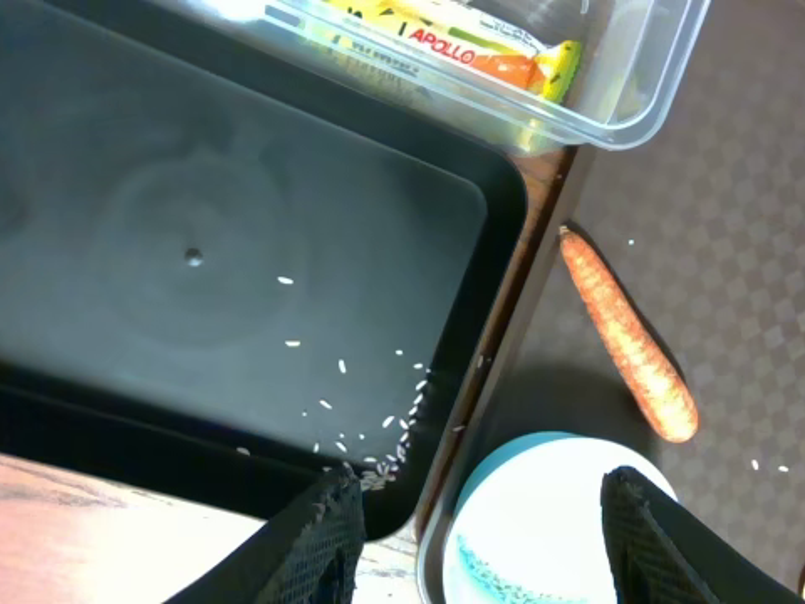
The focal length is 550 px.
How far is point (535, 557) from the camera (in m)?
0.295
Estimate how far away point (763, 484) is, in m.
0.328
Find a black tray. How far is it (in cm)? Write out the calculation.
Position in the image: (168, 173)
Endpoints: (139, 486), (249, 47)
Size in the image = sqrt((249 - 139)^2 + (486 - 47)^2) = 453 px
Actual size: about 19.4 cm
Depth = focal length * actual size / size in the image = 550 * 19.4 / 453 = 23.6 cm
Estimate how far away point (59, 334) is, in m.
0.245
